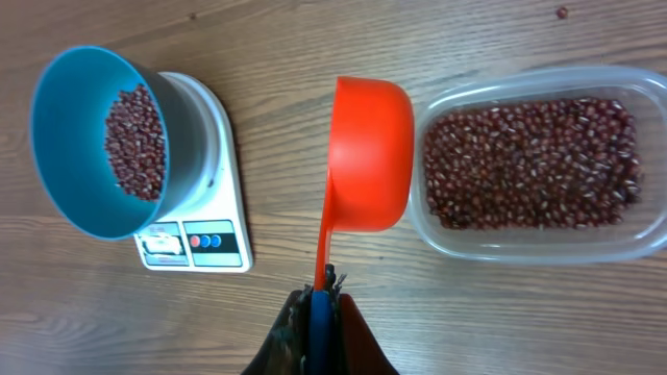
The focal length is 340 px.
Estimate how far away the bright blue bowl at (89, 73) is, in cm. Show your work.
Real span: about 16.5 cm
Opposite edges: (32, 108), (191, 187)
Apparent span = sqrt((191 - 32)^2 + (187 - 108)^2) = 178 px
Depth = focal length * real span / apparent span = 340 * 16.5 / 178 = 31.5 cm
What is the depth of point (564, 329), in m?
0.28
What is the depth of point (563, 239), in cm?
23.5
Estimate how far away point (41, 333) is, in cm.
53.5
